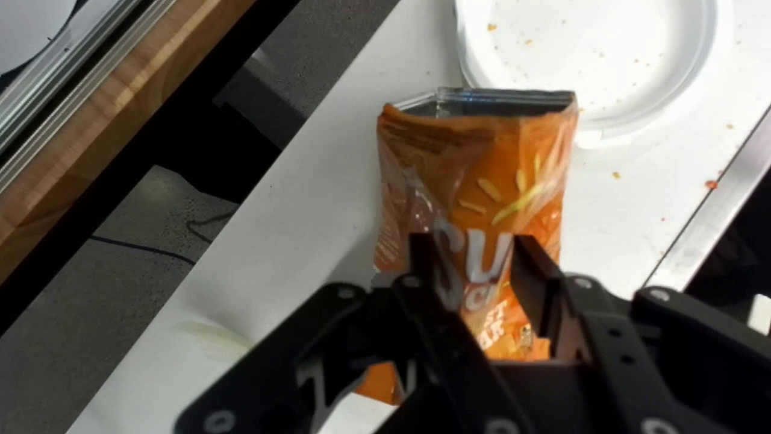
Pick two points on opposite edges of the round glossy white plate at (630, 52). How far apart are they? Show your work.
True span ≈ 13.3 cm
Opposite edges: (464, 74), (715, 74)
Span in the image = 715 − 464 = 251 px
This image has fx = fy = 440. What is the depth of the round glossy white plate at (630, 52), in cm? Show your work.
Distance = focal length × true span / span in the image = 440 × 13.3 / 251 = 23.3 cm
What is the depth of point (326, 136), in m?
0.251
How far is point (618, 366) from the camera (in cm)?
8.6
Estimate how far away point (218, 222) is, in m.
1.153
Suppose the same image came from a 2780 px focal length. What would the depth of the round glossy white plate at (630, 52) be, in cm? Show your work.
Distance = focal length × true span / span in the image = 2780 × 13.3 / 251 = 147.3 cm
